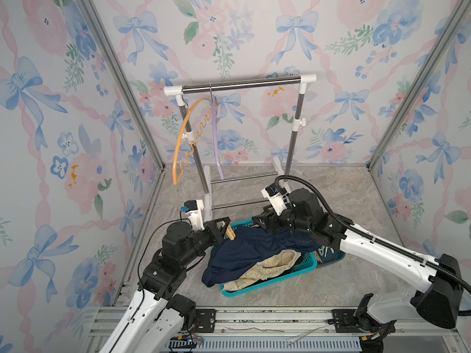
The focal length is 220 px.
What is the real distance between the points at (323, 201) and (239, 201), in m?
0.617
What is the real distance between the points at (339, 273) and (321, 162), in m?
0.633
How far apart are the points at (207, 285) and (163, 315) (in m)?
0.154
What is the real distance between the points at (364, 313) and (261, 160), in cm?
84.6
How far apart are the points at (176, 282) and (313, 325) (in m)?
0.521
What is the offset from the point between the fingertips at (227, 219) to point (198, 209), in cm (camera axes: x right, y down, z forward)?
-7.6, -3.7, -7.3
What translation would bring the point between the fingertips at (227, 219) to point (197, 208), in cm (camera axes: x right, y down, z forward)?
-7.9, -4.1, -7.3
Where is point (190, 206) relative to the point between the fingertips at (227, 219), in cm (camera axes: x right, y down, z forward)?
-9.7, -4.7, -8.3
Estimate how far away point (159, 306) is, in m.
0.477
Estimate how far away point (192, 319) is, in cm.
68.6
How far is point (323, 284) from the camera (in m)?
0.843
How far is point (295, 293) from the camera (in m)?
0.820
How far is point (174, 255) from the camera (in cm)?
51.0
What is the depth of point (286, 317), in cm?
77.4
